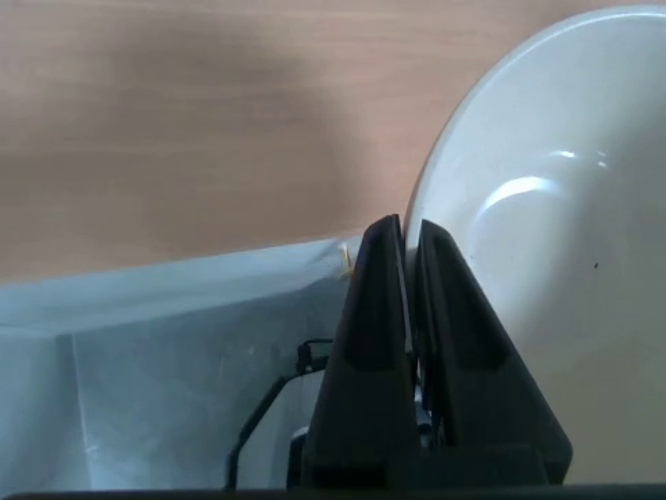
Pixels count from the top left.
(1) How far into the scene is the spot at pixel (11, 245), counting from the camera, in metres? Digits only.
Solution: 0.214
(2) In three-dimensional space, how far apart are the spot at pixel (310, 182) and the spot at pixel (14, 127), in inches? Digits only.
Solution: 5.6
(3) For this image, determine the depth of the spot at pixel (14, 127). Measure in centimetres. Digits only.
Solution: 22.3
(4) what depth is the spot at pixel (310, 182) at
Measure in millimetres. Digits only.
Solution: 258
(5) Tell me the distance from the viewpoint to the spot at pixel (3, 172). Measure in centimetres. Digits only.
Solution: 21.8
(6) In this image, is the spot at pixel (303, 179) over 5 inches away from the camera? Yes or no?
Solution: Yes.
